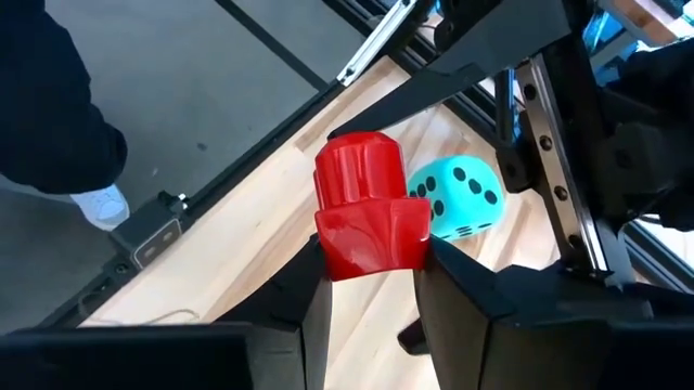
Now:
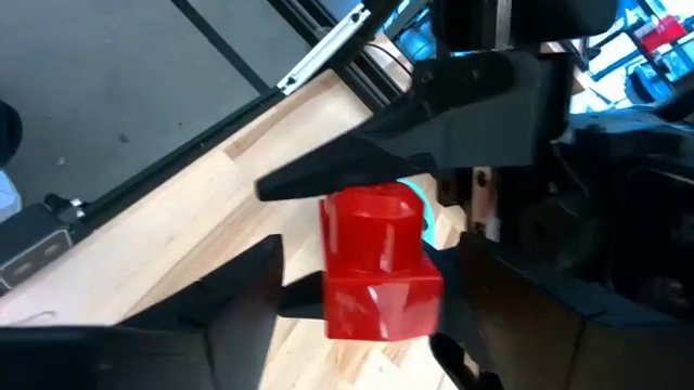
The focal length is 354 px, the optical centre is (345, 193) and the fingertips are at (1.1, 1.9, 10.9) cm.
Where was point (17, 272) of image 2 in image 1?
[147, 254]
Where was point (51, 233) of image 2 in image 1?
[167, 222]
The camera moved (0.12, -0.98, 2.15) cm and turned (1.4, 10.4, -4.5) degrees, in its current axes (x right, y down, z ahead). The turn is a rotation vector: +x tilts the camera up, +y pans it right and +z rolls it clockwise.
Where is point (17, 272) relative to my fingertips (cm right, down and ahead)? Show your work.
In image 1: (147, 254)
Lens distortion: small, but the shift is too small to rely on once the turn is undone
Depth ≈ 22.7 cm
Right of the camera ≈ -21.3 cm
Down from the camera ≈ 5.2 cm
Offset = (right, down, depth) - fingertips = (-21.3, 5.2, 22.7) - (1.1, 1.9, 10.9) = (-22.4, 3.3, 11.8) cm
Between the fingers? no
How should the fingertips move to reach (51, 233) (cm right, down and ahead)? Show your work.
In image 1: (167, 222)
Lens distortion: small, but the shift is too small to rely on once the turn is undone
Depth ≈ 22.7 cm
Right of the camera ≈ -19.2 cm
Down from the camera ≈ 2.6 cm
Offset = (right, down, depth) - fingertips = (-19.2, 2.6, 22.7) - (1.1, 1.9, 10.9) = (-20.3, 0.7, 11.8) cm
Between the fingers? no
